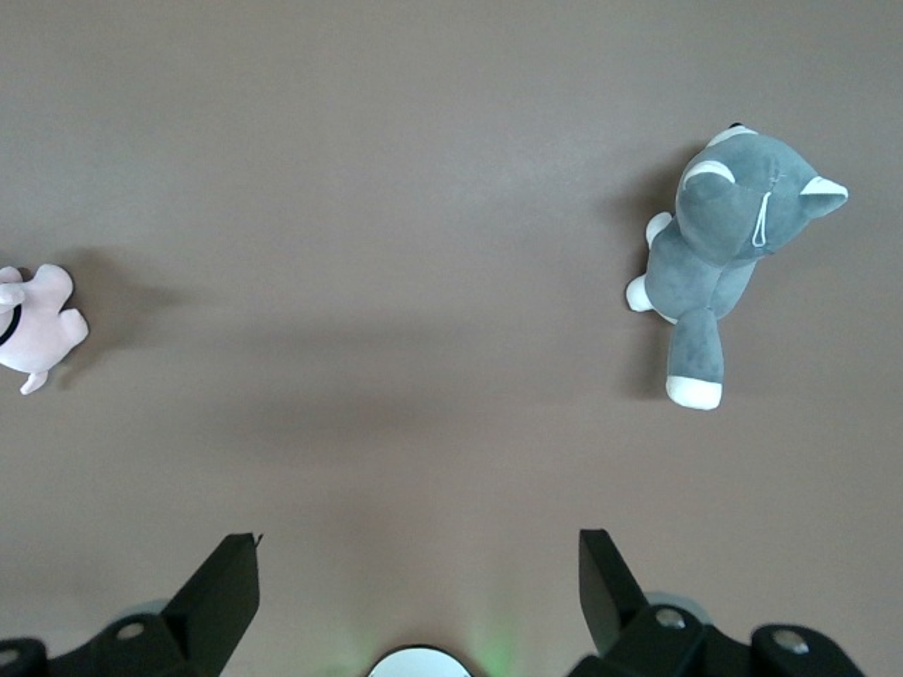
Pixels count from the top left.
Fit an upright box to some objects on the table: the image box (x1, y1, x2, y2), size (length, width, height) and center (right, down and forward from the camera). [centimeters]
1. gray plush toy: [626, 124, 848, 409], [25.2, 12.5, 15.0], [24.1, -7.1, 54.3] cm

